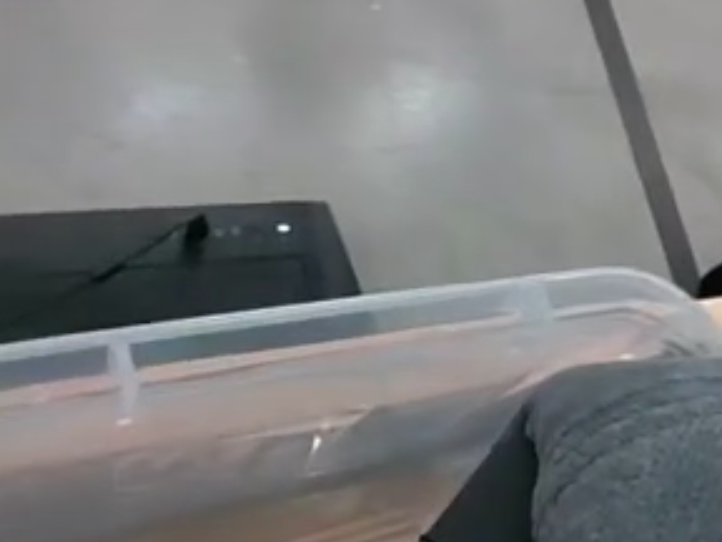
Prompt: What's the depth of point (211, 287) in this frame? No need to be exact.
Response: about 0.68 meters

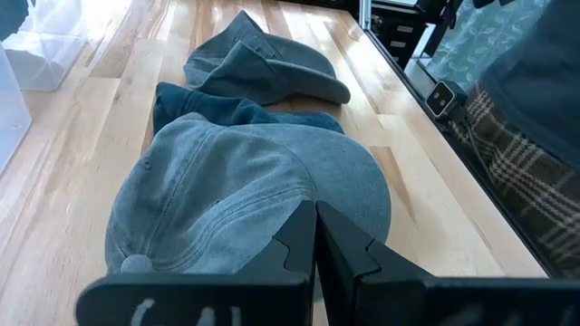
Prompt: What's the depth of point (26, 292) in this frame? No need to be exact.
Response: about 0.20 meters

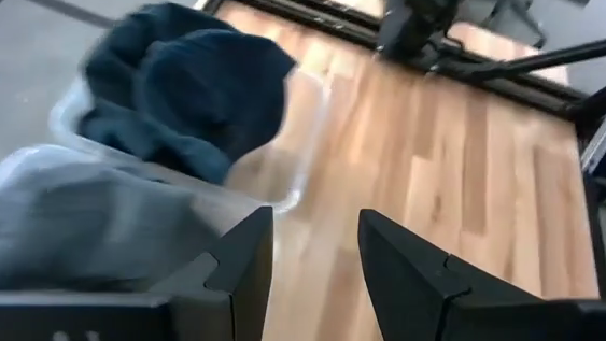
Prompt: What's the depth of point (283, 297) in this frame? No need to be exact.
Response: about 0.45 meters

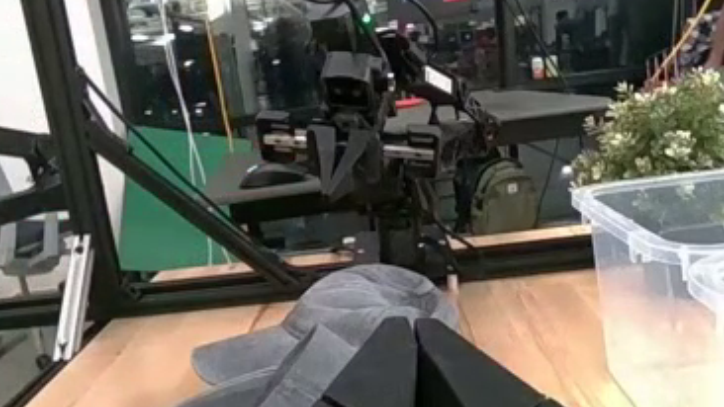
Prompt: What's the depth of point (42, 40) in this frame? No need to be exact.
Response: about 0.71 meters

